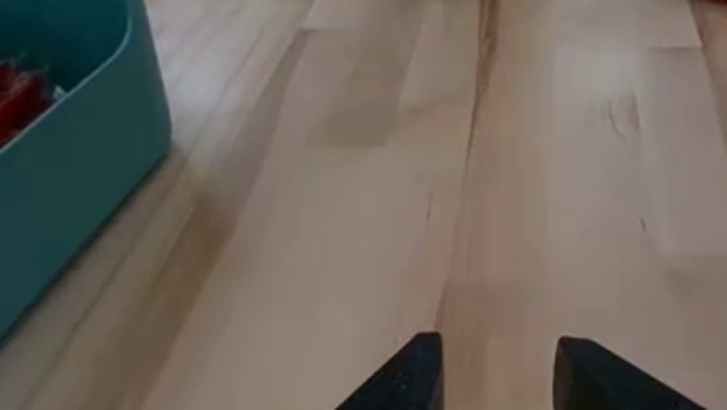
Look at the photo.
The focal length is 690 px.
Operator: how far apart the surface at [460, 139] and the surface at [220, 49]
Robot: about 8.4 inches
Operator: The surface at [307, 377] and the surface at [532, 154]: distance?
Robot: about 6.6 inches
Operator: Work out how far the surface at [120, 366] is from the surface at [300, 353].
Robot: about 3.0 inches
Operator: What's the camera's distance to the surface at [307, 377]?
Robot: about 10.6 inches
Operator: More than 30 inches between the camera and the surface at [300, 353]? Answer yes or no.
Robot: no
